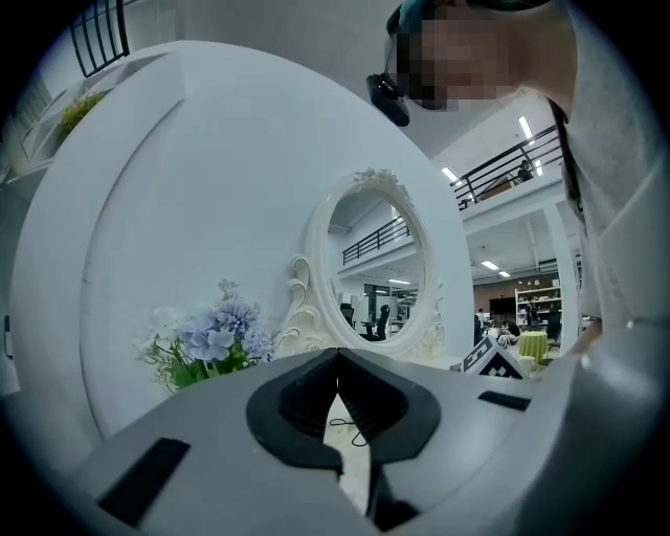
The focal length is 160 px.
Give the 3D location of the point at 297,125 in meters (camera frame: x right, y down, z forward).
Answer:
(-0.154, -0.612, 0.520)

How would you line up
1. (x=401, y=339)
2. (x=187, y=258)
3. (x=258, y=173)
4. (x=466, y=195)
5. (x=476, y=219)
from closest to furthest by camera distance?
1. (x=187, y=258)
2. (x=258, y=173)
3. (x=401, y=339)
4. (x=476, y=219)
5. (x=466, y=195)

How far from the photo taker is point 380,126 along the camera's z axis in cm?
78.1

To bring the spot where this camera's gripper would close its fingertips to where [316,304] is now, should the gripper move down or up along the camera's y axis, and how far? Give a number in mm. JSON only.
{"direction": "down", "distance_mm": 34}

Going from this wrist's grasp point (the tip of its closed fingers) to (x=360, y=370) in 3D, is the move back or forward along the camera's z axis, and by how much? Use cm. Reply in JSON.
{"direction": "back", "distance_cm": 3.4}

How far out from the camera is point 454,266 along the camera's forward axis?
2.516 feet

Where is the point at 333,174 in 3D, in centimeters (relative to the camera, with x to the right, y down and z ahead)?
(-0.3, -35.1, 52.8)

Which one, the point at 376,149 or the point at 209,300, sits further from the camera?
the point at 376,149

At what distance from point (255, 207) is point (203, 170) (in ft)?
0.75

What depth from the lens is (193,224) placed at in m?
0.33

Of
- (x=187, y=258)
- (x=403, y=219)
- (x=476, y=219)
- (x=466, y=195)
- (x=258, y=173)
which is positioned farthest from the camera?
(x=466, y=195)

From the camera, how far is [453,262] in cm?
76.9

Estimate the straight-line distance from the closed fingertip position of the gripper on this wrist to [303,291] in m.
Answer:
0.28

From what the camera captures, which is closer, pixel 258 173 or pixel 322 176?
pixel 258 173

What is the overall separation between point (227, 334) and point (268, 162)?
0.52 meters

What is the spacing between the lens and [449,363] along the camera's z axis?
473 millimetres

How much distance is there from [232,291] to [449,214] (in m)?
1.24

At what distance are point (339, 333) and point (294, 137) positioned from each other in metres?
0.71

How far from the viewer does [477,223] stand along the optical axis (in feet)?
7.24

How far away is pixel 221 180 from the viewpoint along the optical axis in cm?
37.4

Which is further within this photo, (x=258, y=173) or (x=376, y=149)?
(x=376, y=149)

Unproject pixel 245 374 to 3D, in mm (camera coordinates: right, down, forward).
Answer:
(-44, 52, 64)

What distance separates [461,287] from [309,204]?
927 millimetres

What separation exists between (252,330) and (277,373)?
0.15 m

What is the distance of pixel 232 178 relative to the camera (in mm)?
389

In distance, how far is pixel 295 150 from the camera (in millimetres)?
491

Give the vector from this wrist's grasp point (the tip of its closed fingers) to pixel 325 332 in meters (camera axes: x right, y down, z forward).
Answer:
(-0.032, 0.107, 0.276)
